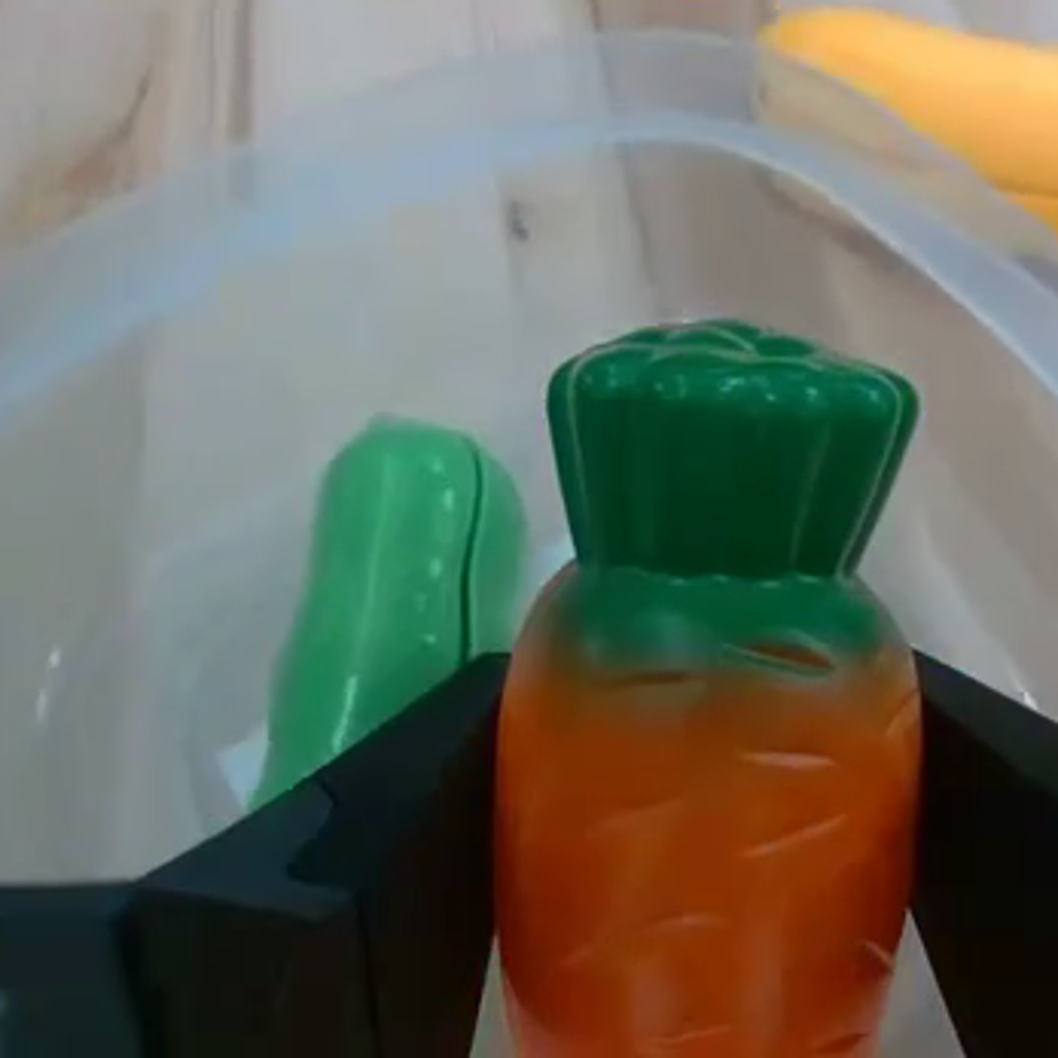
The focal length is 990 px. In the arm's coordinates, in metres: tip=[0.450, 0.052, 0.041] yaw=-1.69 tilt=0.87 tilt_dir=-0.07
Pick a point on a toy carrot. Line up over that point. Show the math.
Toy carrot: at (708, 757)
Where the gripper would land: (686, 692)
Offset right in the picture ≈ 0.001 m
Offset up in the picture ≈ -0.015 m
Picture right, in the arm's axes = (cos(yaw), sin(yaw)) = (cos(-1.69), sin(-1.69)) = (-0.119, -0.993)
Picture up, in the arm's axes = (-sin(yaw), cos(yaw)) = (0.993, -0.119)
Move = offset right × picture right + offset up × picture up = 0.001 × (-0.119, -0.993) + (-0.015) × (0.993, -0.119) = (-0.015, 0.001) m
New position = tip + move = (0.450, 0.052) + (-0.015, 0.001) = (0.435, 0.053) m
Distance to move = √((-0.015)² + 0.001²) = 0.015 m
Lined up before the move (within 0.02 m)? 0.015 < 0.02, so yes
